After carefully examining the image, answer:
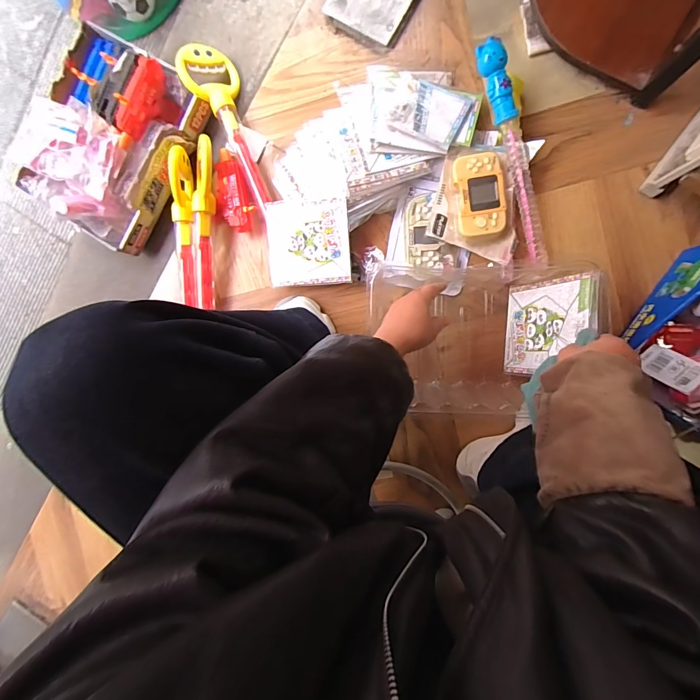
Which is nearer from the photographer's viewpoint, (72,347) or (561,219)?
(72,347)

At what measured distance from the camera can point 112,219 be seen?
0.676 metres

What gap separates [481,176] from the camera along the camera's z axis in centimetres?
56.9

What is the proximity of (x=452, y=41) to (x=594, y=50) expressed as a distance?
0.215 meters

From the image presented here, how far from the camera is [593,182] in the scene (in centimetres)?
58.6

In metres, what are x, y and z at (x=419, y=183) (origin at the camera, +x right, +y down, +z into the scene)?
(0.120, -0.286, 0.629)

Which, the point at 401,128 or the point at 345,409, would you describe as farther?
the point at 401,128

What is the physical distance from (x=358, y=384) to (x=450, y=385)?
356 mm

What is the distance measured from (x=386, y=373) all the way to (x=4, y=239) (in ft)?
3.302

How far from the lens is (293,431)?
11.09 inches

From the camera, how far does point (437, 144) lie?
1.896 ft

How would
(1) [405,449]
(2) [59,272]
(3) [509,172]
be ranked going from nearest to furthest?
(3) [509,172], (1) [405,449], (2) [59,272]

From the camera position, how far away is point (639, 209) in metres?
0.586

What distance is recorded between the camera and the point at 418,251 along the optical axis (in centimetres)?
61.2

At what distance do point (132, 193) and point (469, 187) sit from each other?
0.578 meters

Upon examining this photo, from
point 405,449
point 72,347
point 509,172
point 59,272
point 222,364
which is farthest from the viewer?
point 59,272

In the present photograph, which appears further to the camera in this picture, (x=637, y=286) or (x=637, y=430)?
(x=637, y=286)

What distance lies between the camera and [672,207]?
58.0 cm

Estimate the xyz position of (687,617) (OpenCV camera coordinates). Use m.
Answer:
(0.199, 0.158, 0.215)

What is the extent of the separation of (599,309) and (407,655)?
455 mm

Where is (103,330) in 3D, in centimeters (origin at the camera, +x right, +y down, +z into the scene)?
(-16.1, -1.3, 24.0)

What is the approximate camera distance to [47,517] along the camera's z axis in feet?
2.618

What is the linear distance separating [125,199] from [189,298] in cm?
20.5
